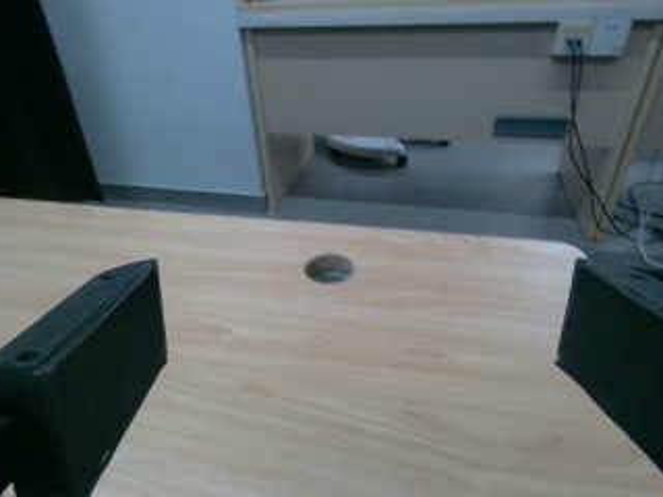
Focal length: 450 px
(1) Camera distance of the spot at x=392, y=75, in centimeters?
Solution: roughly 139.9 centimeters
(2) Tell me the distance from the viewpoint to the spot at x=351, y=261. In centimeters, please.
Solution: roughly 46.2 centimeters
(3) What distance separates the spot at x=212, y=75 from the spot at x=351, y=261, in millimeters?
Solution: roughly 1283 millimeters
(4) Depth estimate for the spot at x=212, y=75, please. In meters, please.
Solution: roughly 1.513 meters
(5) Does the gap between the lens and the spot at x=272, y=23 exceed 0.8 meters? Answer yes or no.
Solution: yes
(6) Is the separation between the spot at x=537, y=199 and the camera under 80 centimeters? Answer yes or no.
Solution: no
